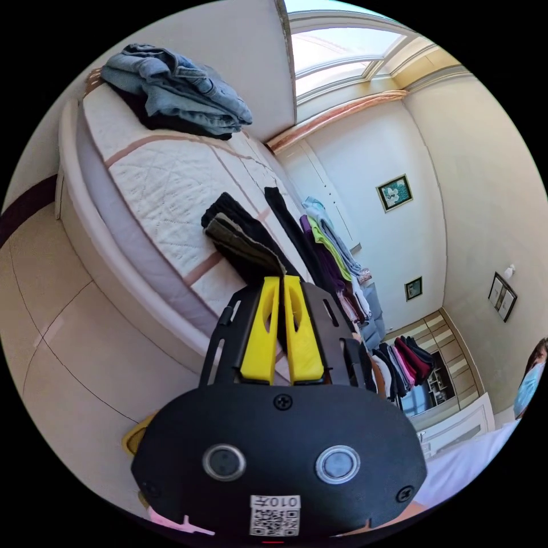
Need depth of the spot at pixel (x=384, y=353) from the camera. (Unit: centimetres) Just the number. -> 113.0
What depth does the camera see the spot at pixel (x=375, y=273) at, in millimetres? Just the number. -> 3671
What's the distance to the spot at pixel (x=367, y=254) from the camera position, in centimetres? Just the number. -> 345.7
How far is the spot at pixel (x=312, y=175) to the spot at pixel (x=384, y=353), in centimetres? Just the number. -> 311.5
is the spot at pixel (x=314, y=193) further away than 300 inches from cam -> No
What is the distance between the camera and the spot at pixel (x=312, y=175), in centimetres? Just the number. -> 270.3
